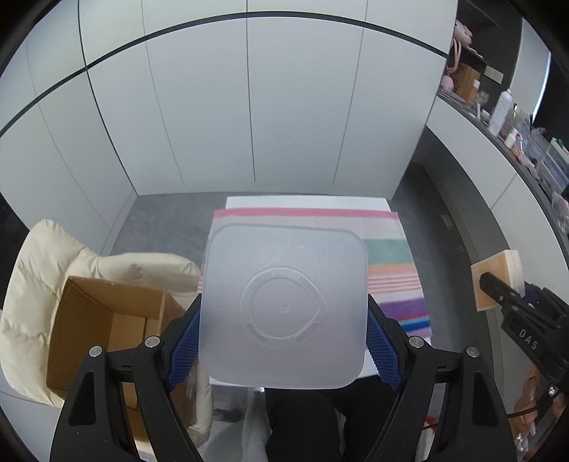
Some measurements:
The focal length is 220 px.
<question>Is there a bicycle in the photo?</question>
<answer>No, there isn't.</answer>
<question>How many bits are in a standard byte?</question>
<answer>A standard byte has eight bits.</answer>
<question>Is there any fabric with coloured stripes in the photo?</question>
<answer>Yes, a pale cloth with coloured stripes is in view.</answer>
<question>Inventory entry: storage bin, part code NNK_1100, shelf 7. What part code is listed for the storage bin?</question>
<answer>NNK_1100</answer>
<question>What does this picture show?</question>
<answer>A pale, translucent rounded-square object is seen between black gripper fingers in a room with white panels, a striped cloth and an open brown box.</answer>
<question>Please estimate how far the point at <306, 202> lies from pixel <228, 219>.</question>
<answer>25 centimeters.</answer>
